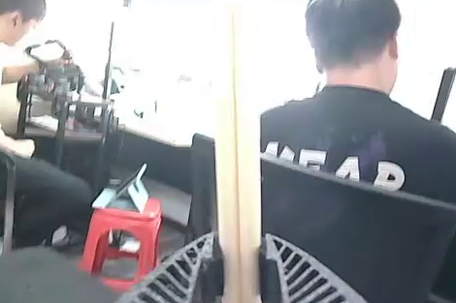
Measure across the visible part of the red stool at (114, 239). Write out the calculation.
Real size ≈ 25.9 cm
Edges: (88, 233), (156, 249)
Size in the image = sqrt((156 - 88)^2 + (249 - 233)^2) = 70 px
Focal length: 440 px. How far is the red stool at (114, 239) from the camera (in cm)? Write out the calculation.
Distance = focal length * real size / size in the image = 440 * 25.9 / 70 = 162.8 cm
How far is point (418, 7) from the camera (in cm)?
183.4
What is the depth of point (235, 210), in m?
0.125
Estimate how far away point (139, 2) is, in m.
2.670
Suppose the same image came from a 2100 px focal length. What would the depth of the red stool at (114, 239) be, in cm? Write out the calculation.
Distance = focal length * real size / size in the image = 2100 * 25.9 / 70 = 777.0 cm
